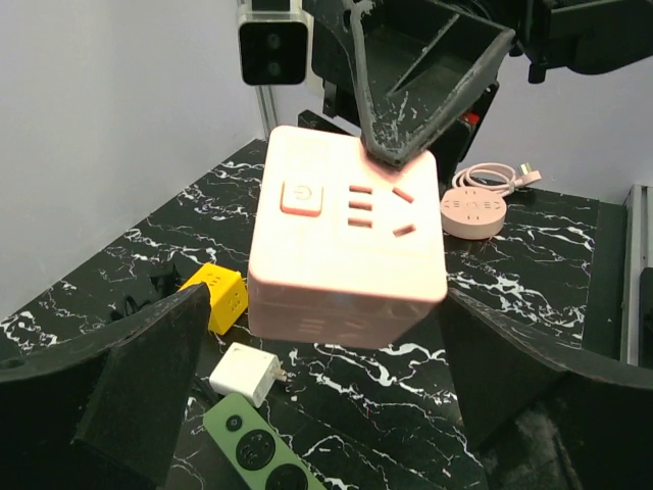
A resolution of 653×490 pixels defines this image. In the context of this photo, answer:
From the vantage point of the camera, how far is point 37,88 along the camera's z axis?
531mm

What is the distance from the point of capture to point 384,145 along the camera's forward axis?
134 mm

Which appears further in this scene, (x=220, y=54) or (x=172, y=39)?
(x=220, y=54)

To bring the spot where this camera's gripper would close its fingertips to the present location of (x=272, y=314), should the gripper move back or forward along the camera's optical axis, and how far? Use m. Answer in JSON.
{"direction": "back", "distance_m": 0.018}

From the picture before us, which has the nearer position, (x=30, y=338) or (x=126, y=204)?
(x=30, y=338)

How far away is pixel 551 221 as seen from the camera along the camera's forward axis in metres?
0.60

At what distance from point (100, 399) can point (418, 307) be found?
0.279ft

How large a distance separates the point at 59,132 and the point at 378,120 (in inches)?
23.71

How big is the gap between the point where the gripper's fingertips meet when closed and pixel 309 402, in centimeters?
31.1

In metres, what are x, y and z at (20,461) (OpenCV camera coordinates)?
(-0.048, 0.033, 0.061)

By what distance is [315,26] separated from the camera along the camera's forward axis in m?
0.21

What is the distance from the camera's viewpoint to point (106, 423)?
8.1 centimetres

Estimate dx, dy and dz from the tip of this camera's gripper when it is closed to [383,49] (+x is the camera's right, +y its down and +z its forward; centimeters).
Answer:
(2.6, -10.5, 2.1)

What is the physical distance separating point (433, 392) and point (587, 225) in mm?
376

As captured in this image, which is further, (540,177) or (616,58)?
(540,177)

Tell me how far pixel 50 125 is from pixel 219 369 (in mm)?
429

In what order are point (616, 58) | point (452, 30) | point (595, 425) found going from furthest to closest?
point (616, 58), point (452, 30), point (595, 425)

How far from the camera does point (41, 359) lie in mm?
80

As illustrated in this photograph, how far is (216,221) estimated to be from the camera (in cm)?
69.8

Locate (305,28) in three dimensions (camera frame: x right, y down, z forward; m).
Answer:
(-0.014, -0.133, 0.239)

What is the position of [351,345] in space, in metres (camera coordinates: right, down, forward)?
(0.009, 0.038, 0.156)

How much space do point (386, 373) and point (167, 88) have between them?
23.96 inches

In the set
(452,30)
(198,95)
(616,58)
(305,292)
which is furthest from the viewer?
(198,95)

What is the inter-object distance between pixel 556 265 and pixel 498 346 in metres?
0.51

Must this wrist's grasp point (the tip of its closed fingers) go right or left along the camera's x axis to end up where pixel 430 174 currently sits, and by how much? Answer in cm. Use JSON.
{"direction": "right", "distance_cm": 3.7}

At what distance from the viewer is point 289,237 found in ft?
0.39

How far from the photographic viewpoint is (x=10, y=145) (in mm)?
522
